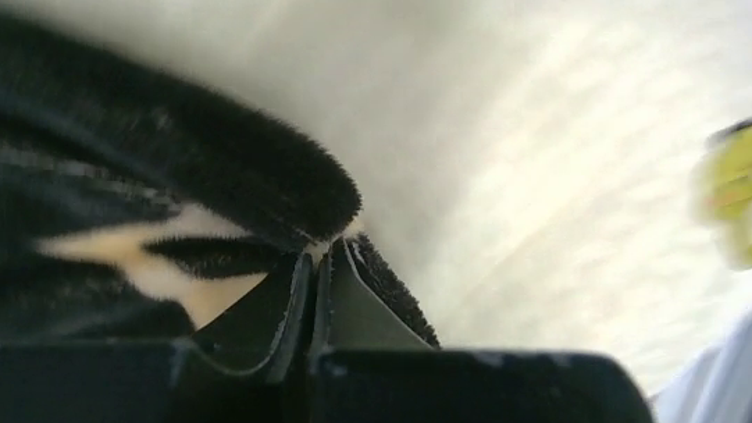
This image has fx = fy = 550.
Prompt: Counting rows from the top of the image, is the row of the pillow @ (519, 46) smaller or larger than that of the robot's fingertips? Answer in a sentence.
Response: The row number is smaller for the pillow @ (519, 46).

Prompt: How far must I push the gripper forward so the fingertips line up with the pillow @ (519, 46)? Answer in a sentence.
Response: In the gripper's forward direction, the gap from the tips to the pillow @ (519, 46) measures 7.8 centimeters.

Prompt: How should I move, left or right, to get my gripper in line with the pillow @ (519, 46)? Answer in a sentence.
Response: With the gripper as reference, the pillow @ (519, 46) sits to the right.

